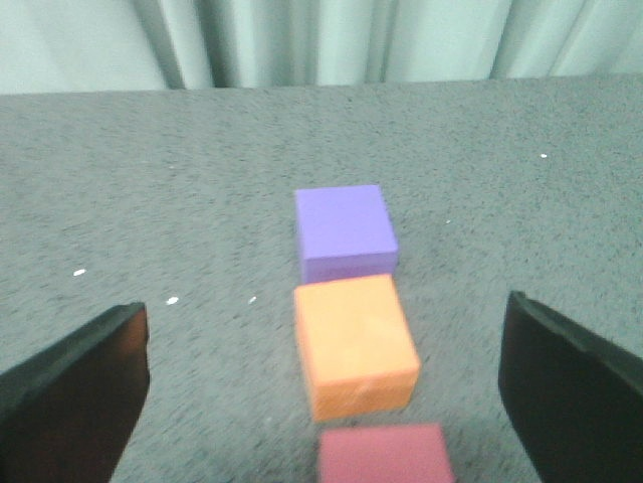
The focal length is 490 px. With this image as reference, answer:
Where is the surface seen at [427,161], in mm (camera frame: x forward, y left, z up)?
(456, -97, 53)

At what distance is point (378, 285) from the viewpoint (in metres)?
0.295

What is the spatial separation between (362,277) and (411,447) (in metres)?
0.098

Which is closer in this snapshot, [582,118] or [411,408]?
[411,408]

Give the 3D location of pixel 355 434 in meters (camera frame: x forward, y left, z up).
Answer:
(0.240, -0.016, -0.104)

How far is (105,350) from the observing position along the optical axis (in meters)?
0.079

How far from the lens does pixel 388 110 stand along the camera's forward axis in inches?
19.91

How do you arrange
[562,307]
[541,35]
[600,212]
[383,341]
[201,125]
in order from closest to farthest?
[383,341] < [562,307] < [600,212] < [201,125] < [541,35]

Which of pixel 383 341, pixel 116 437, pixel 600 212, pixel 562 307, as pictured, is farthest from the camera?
pixel 600 212

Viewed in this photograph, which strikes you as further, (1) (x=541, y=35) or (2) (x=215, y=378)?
(1) (x=541, y=35)

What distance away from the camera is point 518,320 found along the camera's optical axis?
0.296 feet

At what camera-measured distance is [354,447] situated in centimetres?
23.6

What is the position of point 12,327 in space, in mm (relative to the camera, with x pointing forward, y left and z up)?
(334, 208, -73)

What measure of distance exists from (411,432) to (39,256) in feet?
0.973

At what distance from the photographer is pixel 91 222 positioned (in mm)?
395

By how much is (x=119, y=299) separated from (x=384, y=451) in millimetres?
215

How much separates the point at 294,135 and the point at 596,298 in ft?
0.943

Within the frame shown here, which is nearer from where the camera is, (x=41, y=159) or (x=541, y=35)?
(x=41, y=159)

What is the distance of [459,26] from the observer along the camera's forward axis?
50.0 cm

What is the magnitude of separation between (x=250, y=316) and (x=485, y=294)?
17.2cm

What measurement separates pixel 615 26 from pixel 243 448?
54.2cm

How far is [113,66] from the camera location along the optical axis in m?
0.488

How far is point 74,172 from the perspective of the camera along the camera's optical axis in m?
0.431
